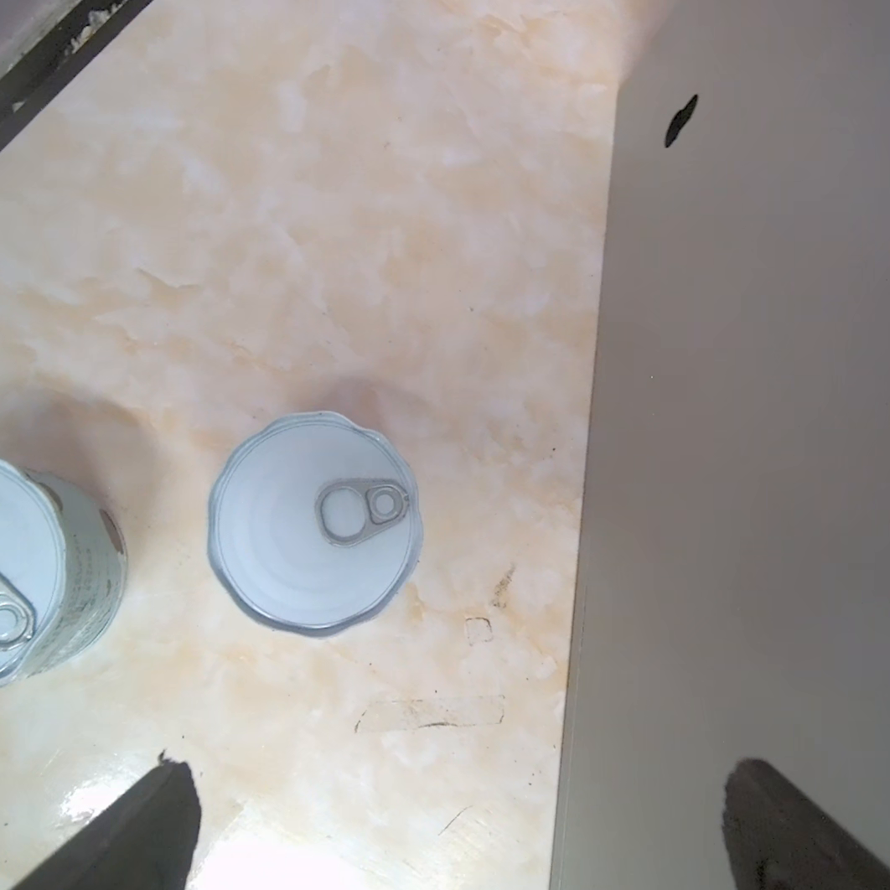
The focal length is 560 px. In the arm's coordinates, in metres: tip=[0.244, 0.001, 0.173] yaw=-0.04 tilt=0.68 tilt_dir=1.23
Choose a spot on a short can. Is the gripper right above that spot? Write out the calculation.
Short can: at (313, 521)
Spot straight below the gripper: (363, 670)
Error right in the image ≈ -0.024 m
Error up in the image ≈ 0.055 m
Image right, in the arm's axes = (cos(yaw), sin(yaw)) = (cos(-0.04), sin(-0.04)) = (0.999, -0.040)
Image up, in the arm's axes = (-sin(yaw), cos(yaw)) = (0.040, 0.999)
Move = error right × image right + error up × image up = -0.024 × (0.999, -0.040) + 0.055 × (0.040, 0.999) = (-0.022, 0.056) m
Target = tip + move = (0.244, 0.001) + (-0.022, 0.056) = (0.222, 0.057) m
Length of the move = √((-0.022)² + 0.056²) = 0.060 m
Lined up (within 0.02 m)? 0.060 ≥ 0.02, so no
